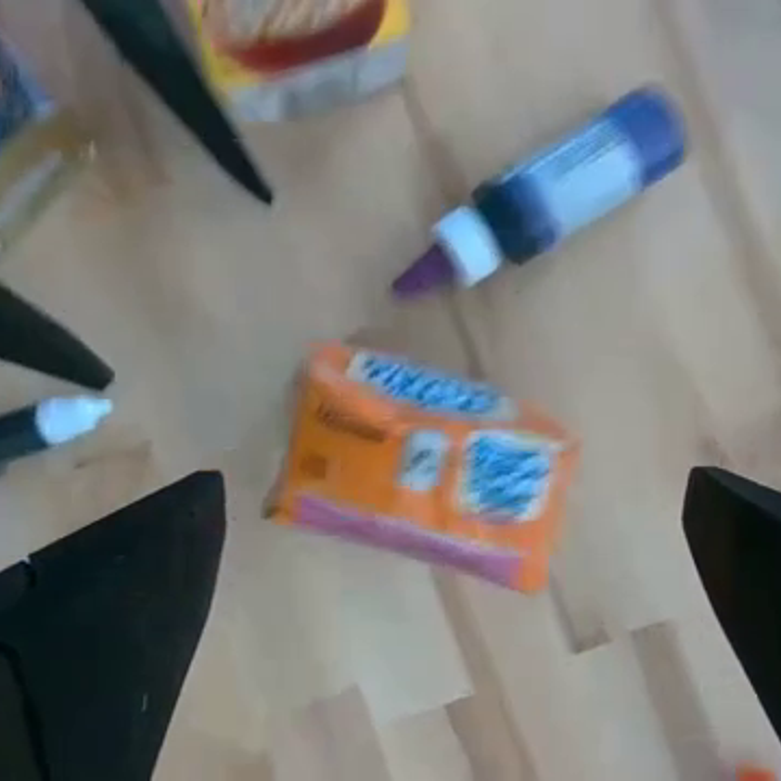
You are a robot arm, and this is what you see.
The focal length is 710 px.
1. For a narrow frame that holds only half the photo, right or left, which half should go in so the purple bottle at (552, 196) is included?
right
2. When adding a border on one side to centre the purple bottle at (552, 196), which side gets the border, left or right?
right
